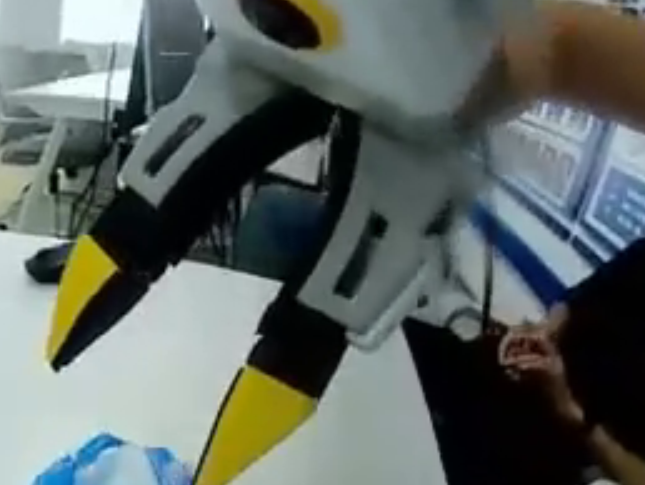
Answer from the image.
Along the viewing direction, how far away is the spot at pixel [266, 346]?
1: 29.2 cm
2: 14.6 cm
2
Estimate how far from the lens the spot at pixel [28, 333] is.
1: 75.9 cm
2: 273.9 cm
3: 144.2 cm
4: 40.0 cm
4
Farther one, the spot at pixel [191, 21] or the spot at pixel [26, 158]?
1: the spot at pixel [191, 21]
2: the spot at pixel [26, 158]
2
Please compute the straight-line distance between the spot at pixel [266, 346] and the spot at pixel [28, 333].
1: 21.5 cm
2: 56.4 cm
3: 34.8 cm
3
What depth does the camera see the spot at pixel [408, 156] at?
1: 15.1 cm
2: 29.8 cm
1
Could you tell me how far apart the spot at pixel [408, 156] and the spot at pixel [191, 21] really are?
1: 73.7 cm
2: 145.7 cm
1
I'd like to know the distance between the spot at pixel [26, 158] and the spot at pixel [536, 166].
1: 378.9 cm
2: 606.7 cm
3: 971.6 cm
4: 236.6 cm
4
Which one's nearer, the spot at pixel [536, 166] or the spot at pixel [221, 438]?
1: the spot at pixel [536, 166]
2: the spot at pixel [221, 438]
2
